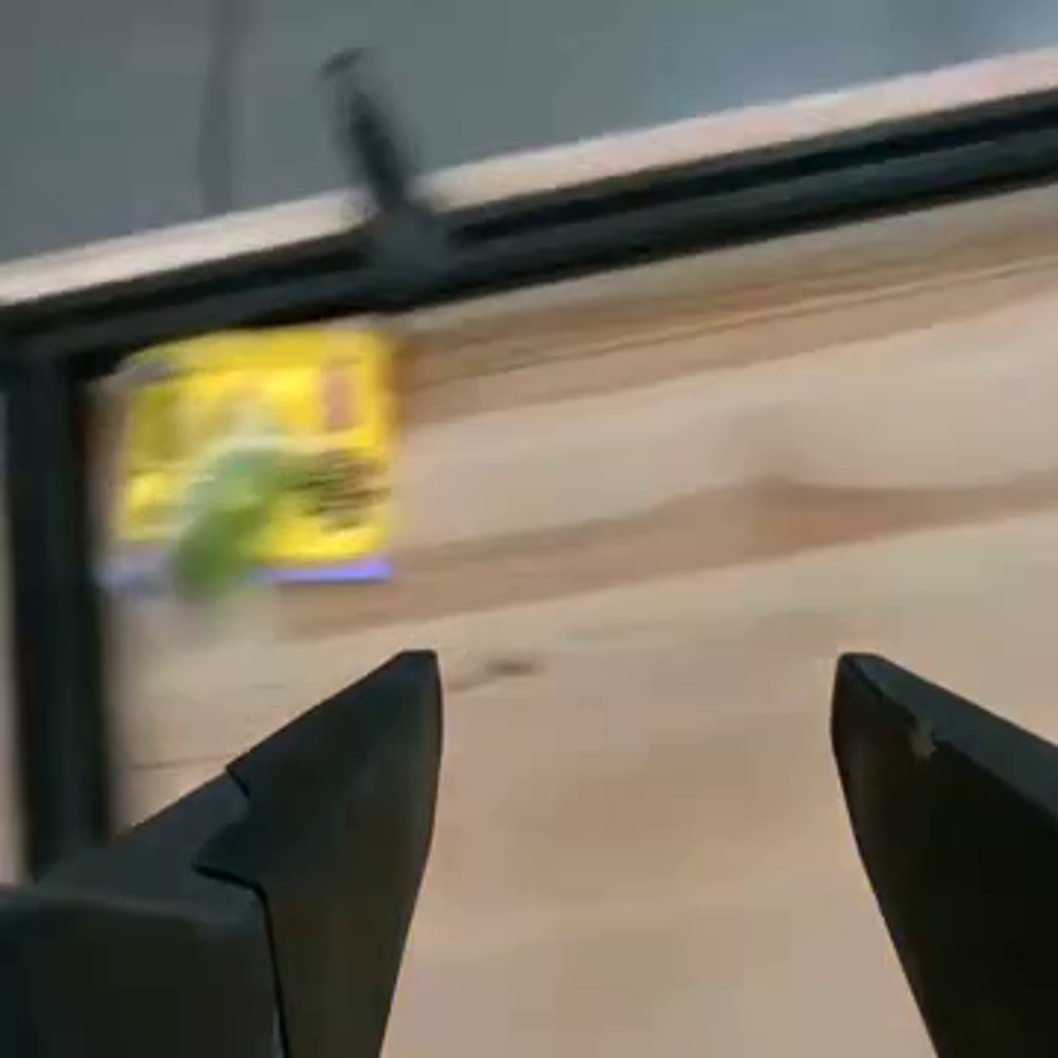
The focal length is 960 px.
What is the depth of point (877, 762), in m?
0.093
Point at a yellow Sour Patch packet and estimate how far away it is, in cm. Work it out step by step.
Position in the image: (265, 401)
Edges: (121, 452), (392, 452)
Apparent size = 392 - 121 = 271 px
Real size ~ 8.2 cm
Distance from the camera = focal length * real size / apparent size = 960 * 8.2 / 271 = 29.0 cm
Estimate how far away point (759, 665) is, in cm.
26.1
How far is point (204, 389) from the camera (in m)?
0.282
